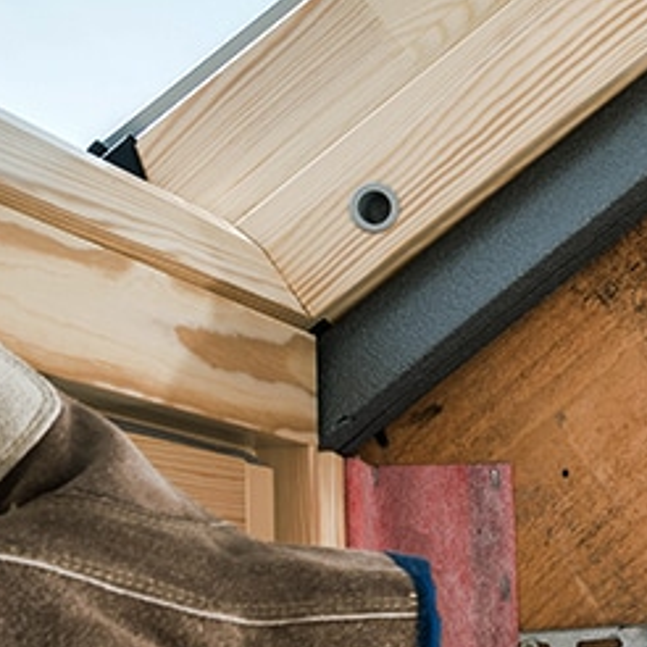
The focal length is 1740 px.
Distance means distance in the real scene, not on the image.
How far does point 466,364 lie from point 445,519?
12 centimetres

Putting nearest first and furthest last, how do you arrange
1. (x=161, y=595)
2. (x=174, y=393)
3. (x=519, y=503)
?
(x=161, y=595) → (x=174, y=393) → (x=519, y=503)

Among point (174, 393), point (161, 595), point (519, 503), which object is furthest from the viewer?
point (519, 503)

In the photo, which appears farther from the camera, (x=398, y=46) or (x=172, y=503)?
(x=398, y=46)

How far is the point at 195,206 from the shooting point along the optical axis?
111 cm

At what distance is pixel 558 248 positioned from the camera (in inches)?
46.0

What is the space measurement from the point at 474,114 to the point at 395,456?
29 cm

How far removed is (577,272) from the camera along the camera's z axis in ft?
4.10

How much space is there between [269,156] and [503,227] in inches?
6.5

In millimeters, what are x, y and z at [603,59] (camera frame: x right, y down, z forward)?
(182, -171, 1141)

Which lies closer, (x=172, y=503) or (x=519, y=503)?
(x=172, y=503)

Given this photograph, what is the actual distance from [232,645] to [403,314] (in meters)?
0.45

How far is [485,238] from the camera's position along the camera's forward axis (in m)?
1.18

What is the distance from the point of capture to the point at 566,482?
4.16ft

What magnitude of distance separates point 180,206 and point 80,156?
0.35 ft

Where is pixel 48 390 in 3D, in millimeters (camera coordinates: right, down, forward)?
(-126, 31, 798)

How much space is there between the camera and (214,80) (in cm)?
115

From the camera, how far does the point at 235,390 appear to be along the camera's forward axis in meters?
1.09

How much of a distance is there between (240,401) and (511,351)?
25cm

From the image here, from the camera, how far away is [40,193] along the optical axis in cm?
88

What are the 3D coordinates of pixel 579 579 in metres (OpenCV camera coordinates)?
(0.19, 0.19, 1.28)

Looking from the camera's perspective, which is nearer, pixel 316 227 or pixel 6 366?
pixel 6 366

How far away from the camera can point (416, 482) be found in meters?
1.26
